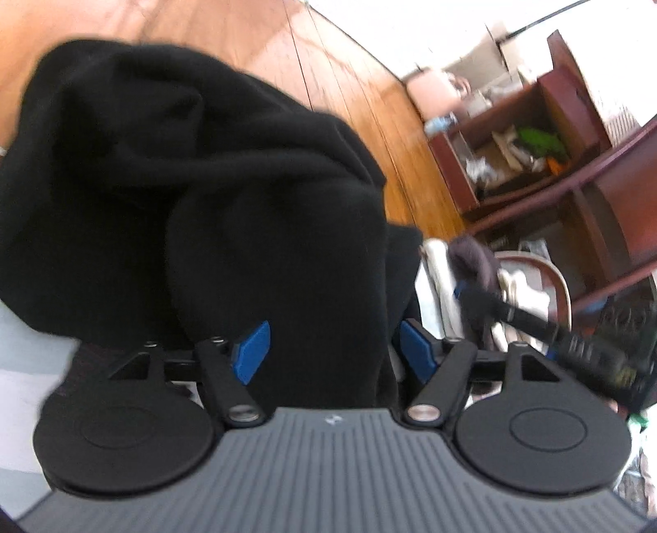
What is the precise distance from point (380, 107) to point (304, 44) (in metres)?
0.332

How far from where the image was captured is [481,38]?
1158 millimetres

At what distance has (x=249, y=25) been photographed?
50.8 cm

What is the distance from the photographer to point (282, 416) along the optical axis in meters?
0.063

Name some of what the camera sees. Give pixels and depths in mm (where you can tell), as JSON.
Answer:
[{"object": "wood floor", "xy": [353, 82], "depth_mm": 817}, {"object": "bunched garment", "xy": [197, 197]}]

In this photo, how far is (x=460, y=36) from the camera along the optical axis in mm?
1147

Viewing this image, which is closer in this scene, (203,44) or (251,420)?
(251,420)

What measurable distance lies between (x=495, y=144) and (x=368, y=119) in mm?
797

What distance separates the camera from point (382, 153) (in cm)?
73.9

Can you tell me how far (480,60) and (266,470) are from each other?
1920 millimetres

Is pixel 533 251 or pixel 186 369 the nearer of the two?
pixel 186 369

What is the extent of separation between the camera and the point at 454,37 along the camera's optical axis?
1153 millimetres

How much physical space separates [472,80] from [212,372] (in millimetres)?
1961

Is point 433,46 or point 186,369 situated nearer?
point 186,369

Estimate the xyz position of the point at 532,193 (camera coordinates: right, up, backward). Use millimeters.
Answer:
(765, 269, -986)

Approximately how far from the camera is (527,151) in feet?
3.733

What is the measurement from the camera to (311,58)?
0.670 m

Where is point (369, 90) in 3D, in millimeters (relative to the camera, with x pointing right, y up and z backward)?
(117, 575, -905)
